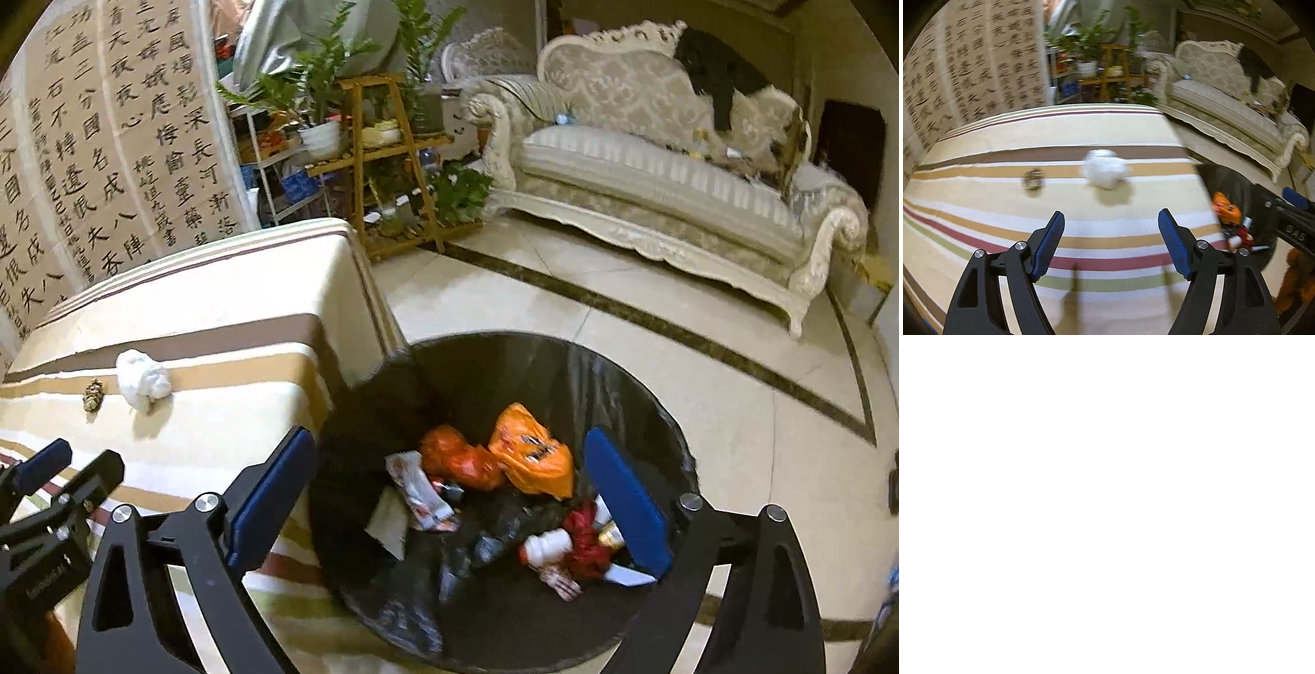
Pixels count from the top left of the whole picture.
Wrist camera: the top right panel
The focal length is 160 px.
Operator: How much distance lies between the striped bench at 1006,144 and the surface at 1161,51, point to point?
A) 635.9 cm
B) 374.1 cm
Robot: B)
Operator: How far does the camera sit from the surface at 1150,201?
A) 8.0 cm
B) 11.7 cm
C) 17.1 cm
D) 24.9 cm
Robot: C)
Operator: Farther one, the striped bench at 1006,144 or the surface at 1105,211?
A) the surface at 1105,211
B) the striped bench at 1006,144
Robot: B)
Operator: How much is the distance from the surface at 1075,247 to the surface at 981,222?
A) 21.5 cm
B) 36.1 cm
C) 12.8 cm
Robot: C)
Operator: What is the true 3D distance from the surface at 1150,201 to the surface at 1216,70?
A) 922.8 cm
B) 205.6 cm
C) 97.1 cm
D) 435.6 cm
Robot: B)
Operator: Who is nearer to the camera, the surface at 1031,202 or the surface at 1075,247?
A) the surface at 1075,247
B) the surface at 1031,202
Robot: A)
Operator: So is the surface at 1216,70 further from the camera than 51 cm, would you say?
A) Yes
B) No
Robot: A)
Operator: Could you figure out which of the surface at 1161,51 and the surface at 981,222 is farther away?
A) the surface at 1161,51
B) the surface at 981,222
Robot: A)
